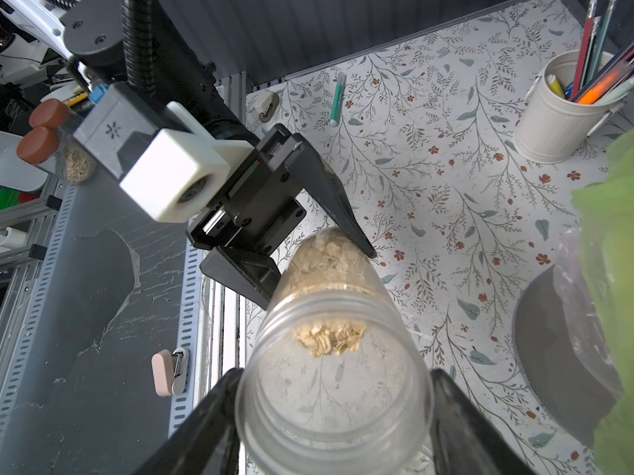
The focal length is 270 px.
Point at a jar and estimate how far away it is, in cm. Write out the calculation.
Pixel: (333, 401)
Endpoints: (252, 351), (418, 351)
Size in the image = 418 - 252 = 166 px
Physical size ≈ 5.7 cm
Depth = focal length × physical size / size in the image = 270 × 5.7 / 166 = 9.3 cm
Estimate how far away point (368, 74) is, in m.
0.589
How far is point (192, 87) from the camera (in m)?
0.186
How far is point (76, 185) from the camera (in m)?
0.664
